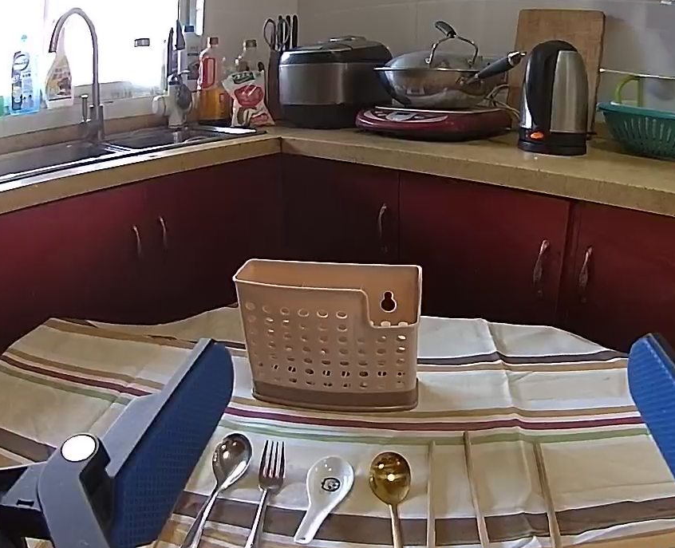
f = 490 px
Going straight from the gold spoon seen at (395, 524) to the steel fork seen at (259, 512) covers 11.3 cm.
The distance from the camera to the steel spoon seen at (211, 496) is 39.8 cm.
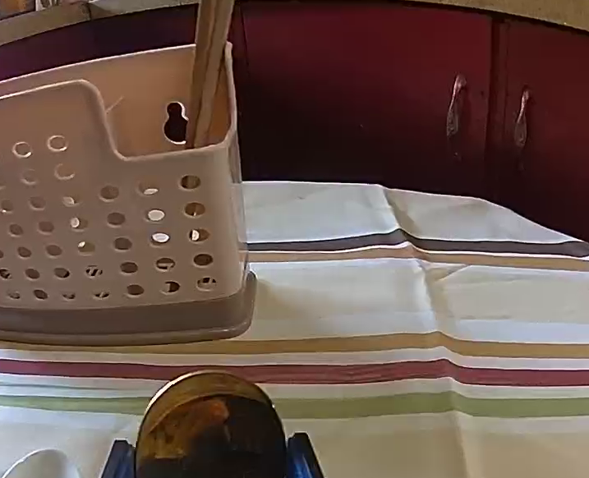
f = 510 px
Going straight from the striped tablecloth seen at (509, 382) to the gold spoon seen at (209, 465) covers 17.9 cm.
The distance from the camera to the point at (582, 317) is 27.2 cm.
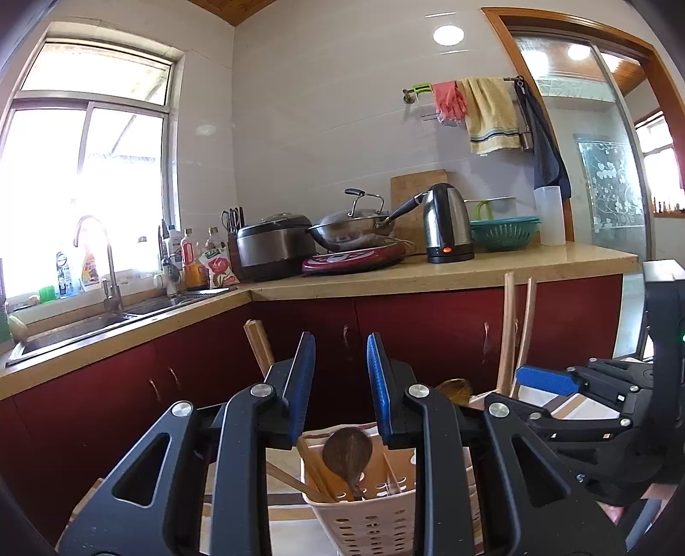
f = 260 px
Going straight from the dark wooden spoon seen at (347, 453) to the point at (274, 207) covers 141.9 cm.
The distance from the camera to the point at (418, 300) is 58.8 cm.
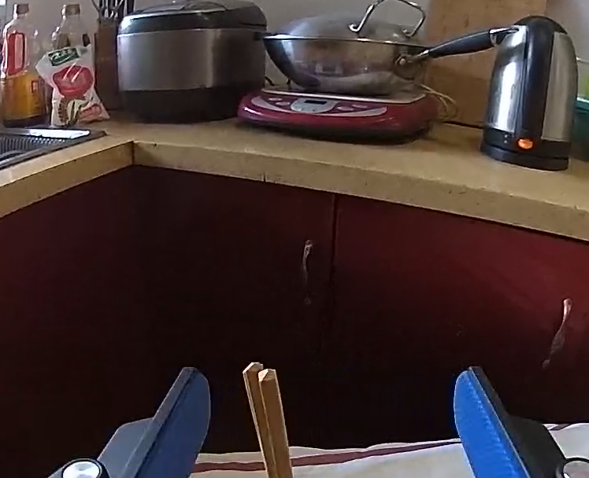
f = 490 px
Going straight from the point at (570, 139) to the point at (425, 460) covers 53.4 cm.
The distance from the camera to the point at (570, 139) is 65.3 cm.
